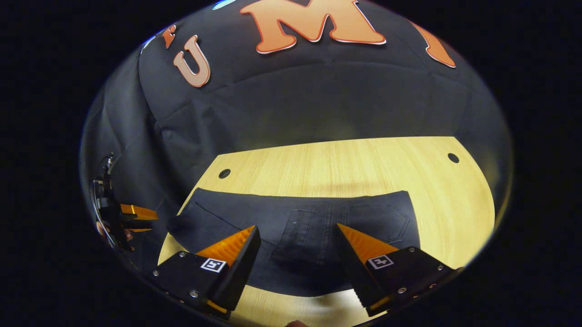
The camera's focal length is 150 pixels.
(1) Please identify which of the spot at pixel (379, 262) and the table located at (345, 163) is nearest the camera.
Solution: The spot at pixel (379, 262)
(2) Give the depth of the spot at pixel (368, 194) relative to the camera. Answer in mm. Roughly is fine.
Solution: 316 millimetres
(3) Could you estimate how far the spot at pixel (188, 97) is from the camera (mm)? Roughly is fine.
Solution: 459 millimetres
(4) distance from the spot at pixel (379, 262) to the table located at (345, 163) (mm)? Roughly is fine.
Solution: 379 millimetres
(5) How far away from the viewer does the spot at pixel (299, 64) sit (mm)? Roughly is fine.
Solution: 308 millimetres
